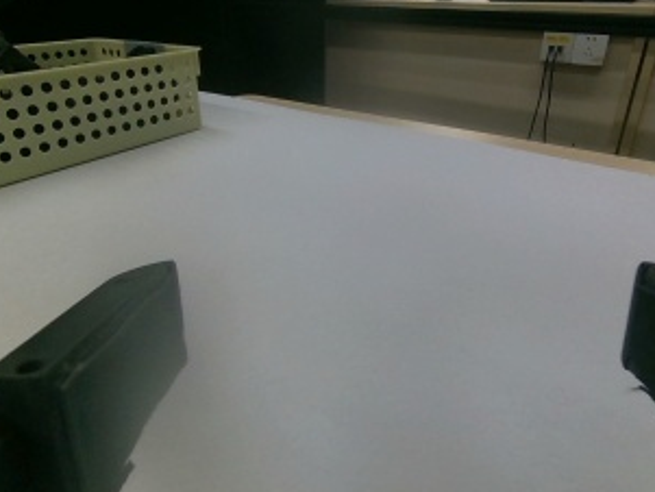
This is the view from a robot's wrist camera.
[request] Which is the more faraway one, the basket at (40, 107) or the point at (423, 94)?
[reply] The point at (423, 94)
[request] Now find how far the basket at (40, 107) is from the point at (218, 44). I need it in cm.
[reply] 95.0cm
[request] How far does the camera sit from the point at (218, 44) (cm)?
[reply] 124.9cm
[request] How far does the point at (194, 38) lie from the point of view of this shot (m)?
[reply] 1.198m
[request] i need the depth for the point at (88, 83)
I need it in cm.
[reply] 41.8cm
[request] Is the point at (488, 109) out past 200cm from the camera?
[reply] Nope
